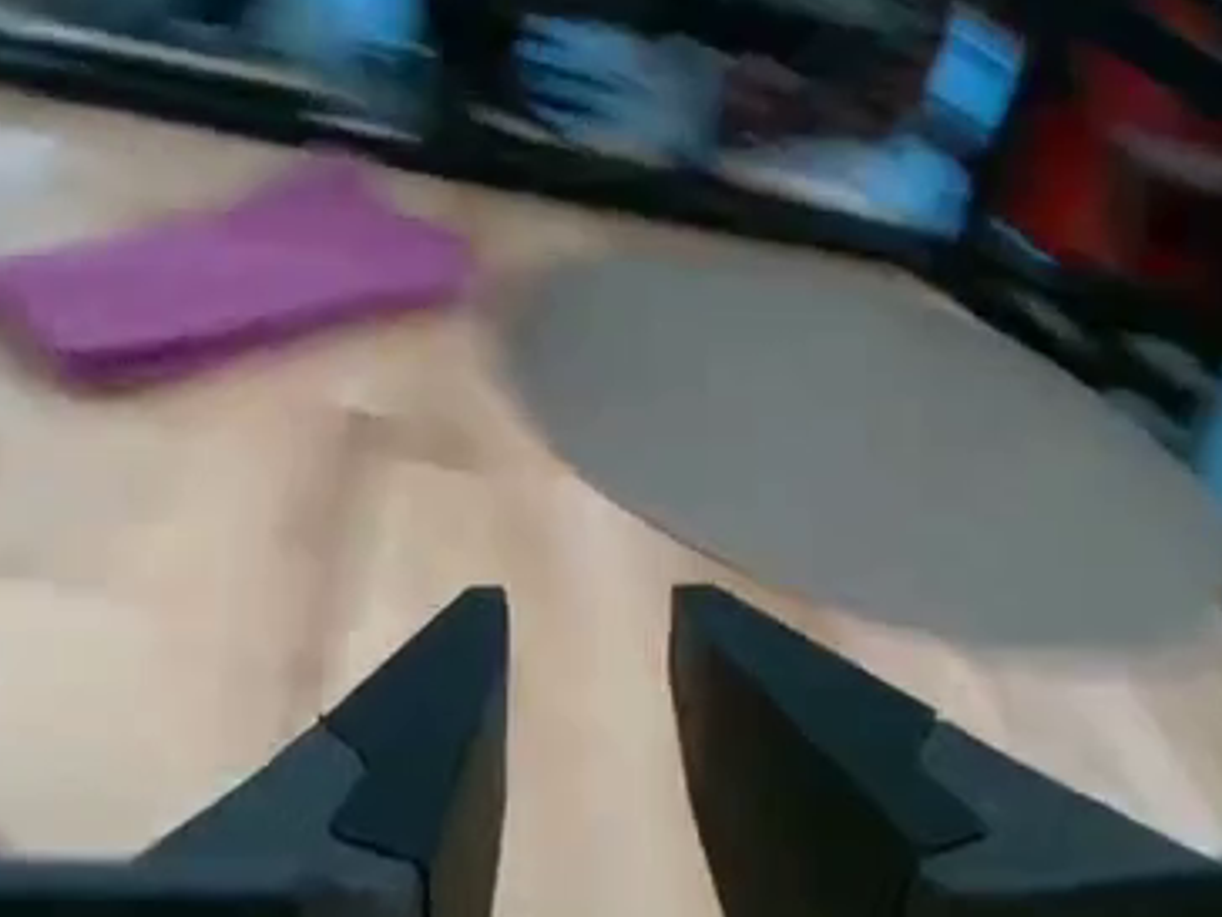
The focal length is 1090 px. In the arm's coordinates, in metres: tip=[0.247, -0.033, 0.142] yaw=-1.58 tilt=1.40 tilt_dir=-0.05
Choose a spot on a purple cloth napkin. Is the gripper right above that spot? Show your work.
Purple cloth napkin: pixel (135, 307)
Going straight down, the gripper lands: below the picture
Gap right in the picture ≈ -0.131 m
Gap up in the picture ≈ 0.320 m
Picture right, in the arm's axes = (cos(yaw), sin(yaw)) = (cos(-1.58), sin(-1.58)) = (-0.009, -1.000)
Picture up, in the arm's axes = (-sin(yaw), cos(yaw)) = (1.000, -0.009)
Move = gap right · picture right + gap up · picture up = -0.131 · (-0.009, -1.000) + 0.320 · (1.000, -0.009) = (0.321, 0.128) m
Target = tip + move = (0.247, -0.033) + (0.321, 0.128) = (0.568, 0.095) m
Distance to move = √(0.321² + 0.128²) = 0.346 m
Lined up (within 0.02 m)? 0.346 ≥ 0.02, so no
